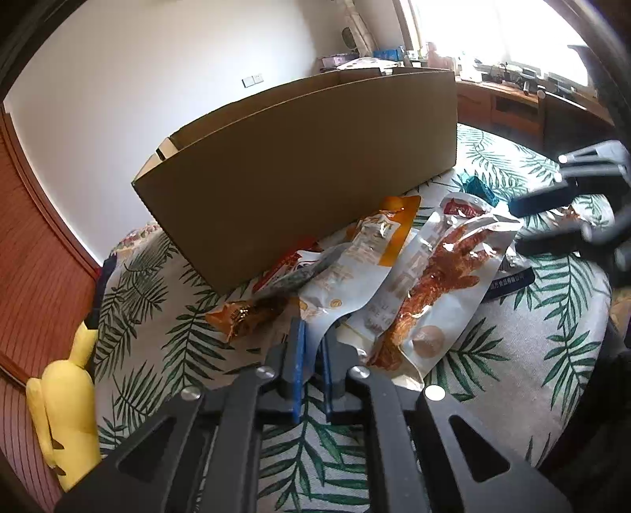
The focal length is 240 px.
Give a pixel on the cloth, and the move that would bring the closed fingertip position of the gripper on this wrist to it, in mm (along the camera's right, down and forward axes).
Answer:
(493, 375), offset (106, 32, -30)

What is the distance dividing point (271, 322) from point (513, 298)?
17.4 centimetres

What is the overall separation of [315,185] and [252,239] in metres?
0.062

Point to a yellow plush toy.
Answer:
(67,403)

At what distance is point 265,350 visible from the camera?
15.5 cm

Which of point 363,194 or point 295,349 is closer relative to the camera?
point 295,349

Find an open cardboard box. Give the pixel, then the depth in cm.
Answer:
[300,170], 16.2 cm

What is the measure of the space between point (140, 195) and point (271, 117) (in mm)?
95

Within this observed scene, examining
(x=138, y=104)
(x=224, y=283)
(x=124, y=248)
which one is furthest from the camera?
(x=138, y=104)

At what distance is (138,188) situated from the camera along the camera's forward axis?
11.4 centimetres

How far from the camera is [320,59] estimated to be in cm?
163.2

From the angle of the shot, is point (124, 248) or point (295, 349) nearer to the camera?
point (295, 349)

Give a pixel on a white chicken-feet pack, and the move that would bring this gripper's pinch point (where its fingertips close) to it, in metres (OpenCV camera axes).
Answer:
(442, 276), offset (0.081, -0.026, 0.006)

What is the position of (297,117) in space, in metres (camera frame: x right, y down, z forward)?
(-0.011, -0.093, 0.135)

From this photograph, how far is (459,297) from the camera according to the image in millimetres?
126

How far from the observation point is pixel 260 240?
183 mm

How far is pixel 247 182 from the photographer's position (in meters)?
0.149

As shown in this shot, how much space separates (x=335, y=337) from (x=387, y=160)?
6.39 inches

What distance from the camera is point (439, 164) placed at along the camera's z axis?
229mm

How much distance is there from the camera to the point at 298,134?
0.472ft

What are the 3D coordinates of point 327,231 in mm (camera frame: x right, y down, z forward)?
(12, -27, 212)
